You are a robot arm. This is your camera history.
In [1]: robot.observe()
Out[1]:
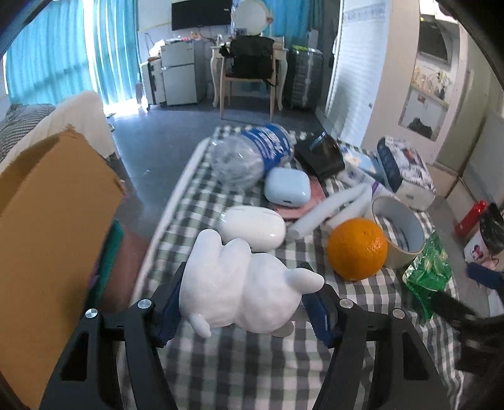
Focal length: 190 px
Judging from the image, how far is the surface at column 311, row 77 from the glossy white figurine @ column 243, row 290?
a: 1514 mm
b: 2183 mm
b
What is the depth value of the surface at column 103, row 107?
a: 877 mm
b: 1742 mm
a
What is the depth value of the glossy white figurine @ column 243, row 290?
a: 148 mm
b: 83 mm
b
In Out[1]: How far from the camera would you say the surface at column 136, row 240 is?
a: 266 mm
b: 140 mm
a
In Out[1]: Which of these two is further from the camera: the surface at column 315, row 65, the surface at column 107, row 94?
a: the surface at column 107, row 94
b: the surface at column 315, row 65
a
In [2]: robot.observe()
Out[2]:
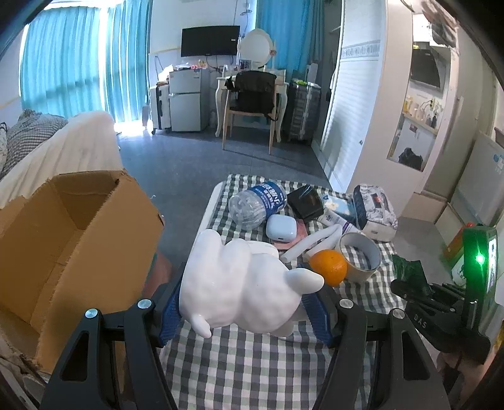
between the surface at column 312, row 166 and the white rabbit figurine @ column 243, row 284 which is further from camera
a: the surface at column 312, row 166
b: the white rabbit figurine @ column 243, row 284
a
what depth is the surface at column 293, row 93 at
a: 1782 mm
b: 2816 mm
a
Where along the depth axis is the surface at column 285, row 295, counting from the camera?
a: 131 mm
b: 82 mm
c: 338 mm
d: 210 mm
b
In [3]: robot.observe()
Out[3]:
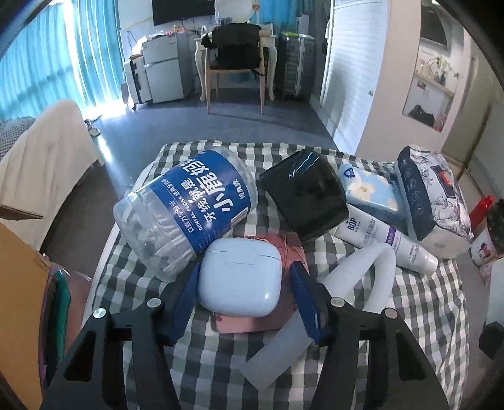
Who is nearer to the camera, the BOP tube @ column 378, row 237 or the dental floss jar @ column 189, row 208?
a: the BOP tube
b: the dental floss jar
b
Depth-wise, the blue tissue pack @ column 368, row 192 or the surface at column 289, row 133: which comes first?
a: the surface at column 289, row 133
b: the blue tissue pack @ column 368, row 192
b
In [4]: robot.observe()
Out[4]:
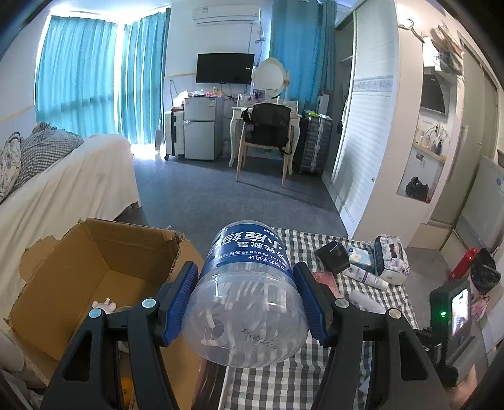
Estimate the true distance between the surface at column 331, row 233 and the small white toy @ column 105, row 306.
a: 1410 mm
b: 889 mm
a
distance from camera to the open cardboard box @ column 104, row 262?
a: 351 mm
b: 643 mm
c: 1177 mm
a
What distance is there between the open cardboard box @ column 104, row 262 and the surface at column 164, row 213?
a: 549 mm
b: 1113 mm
b
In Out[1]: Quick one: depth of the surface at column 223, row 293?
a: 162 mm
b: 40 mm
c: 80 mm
c
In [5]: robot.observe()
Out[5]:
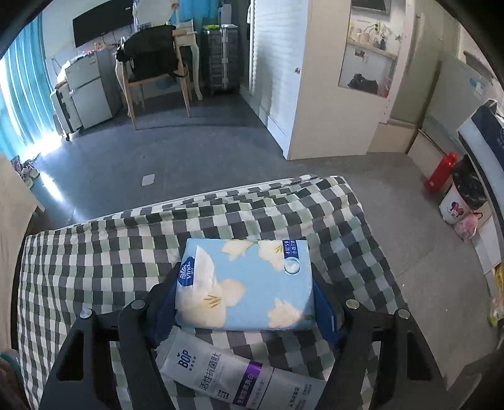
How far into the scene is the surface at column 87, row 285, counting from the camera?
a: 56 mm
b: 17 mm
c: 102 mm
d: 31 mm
c
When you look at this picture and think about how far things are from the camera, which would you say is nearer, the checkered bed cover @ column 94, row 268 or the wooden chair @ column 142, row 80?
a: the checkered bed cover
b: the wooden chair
a
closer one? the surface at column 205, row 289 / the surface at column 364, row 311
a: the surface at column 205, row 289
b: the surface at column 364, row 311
b
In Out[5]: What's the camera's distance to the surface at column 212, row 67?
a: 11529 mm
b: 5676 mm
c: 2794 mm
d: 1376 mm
d
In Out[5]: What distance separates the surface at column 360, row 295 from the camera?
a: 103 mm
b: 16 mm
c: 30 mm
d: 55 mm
a
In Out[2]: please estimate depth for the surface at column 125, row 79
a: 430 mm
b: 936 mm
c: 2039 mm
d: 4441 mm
c
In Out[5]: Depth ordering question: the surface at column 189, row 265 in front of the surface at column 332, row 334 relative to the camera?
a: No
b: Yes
a
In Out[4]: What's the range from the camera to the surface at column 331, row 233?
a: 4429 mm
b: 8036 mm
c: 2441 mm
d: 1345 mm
d
